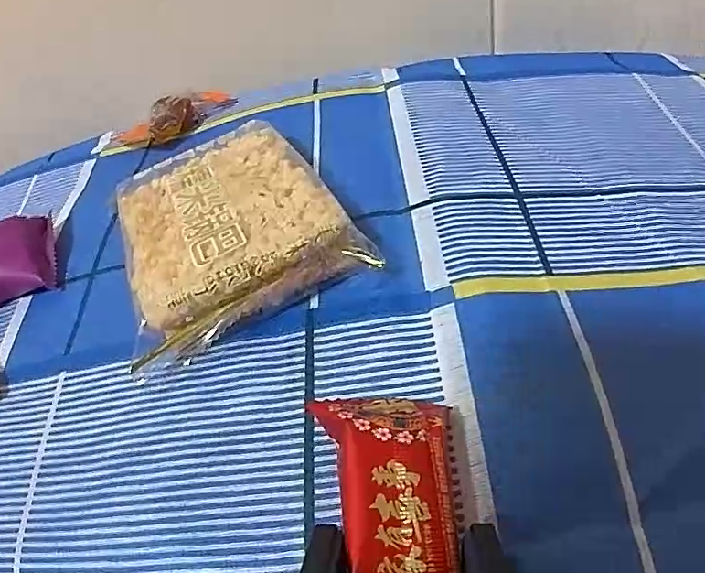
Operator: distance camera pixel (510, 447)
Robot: ~13.4 cm
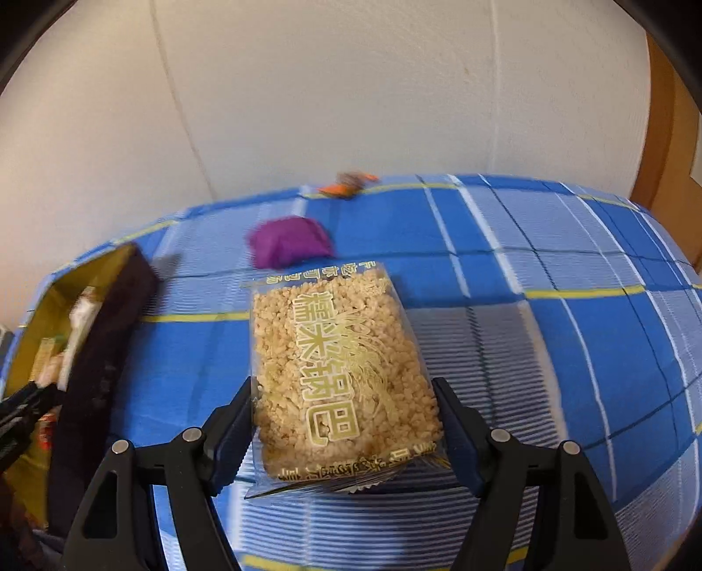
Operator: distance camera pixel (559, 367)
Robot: ~11.8 cm
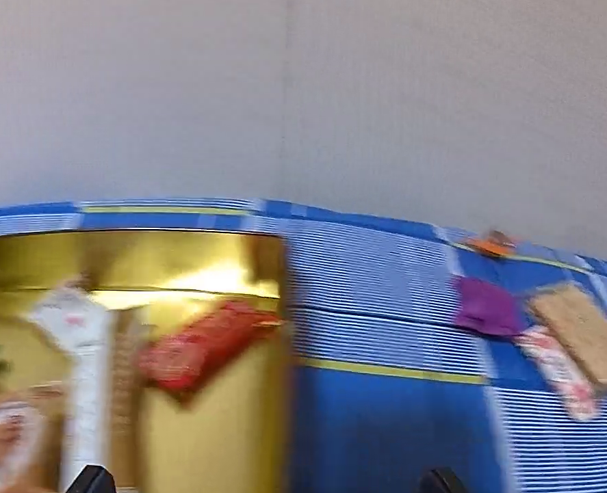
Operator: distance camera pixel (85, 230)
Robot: ~26.5 cm
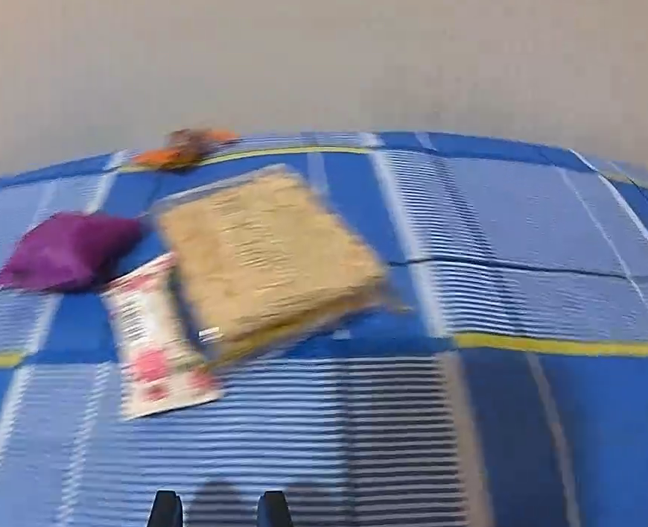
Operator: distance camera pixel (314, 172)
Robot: ~26.6 cm
